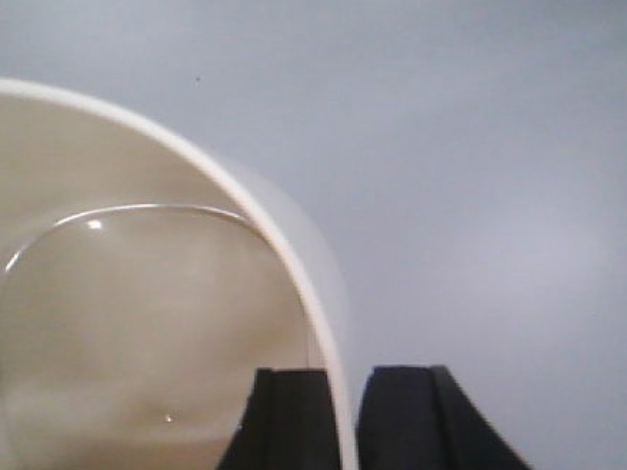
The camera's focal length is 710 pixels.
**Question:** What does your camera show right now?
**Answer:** A round, pale-rimmed container with a beige interior is partly in view on the left, against a plain grey-blue surface, with my dark gripper fingers at the bottom.

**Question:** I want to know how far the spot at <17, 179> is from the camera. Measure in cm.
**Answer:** 16.0

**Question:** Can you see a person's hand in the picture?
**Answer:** No, there is no person's hand in view.

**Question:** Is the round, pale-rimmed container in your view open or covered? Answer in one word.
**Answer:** Open

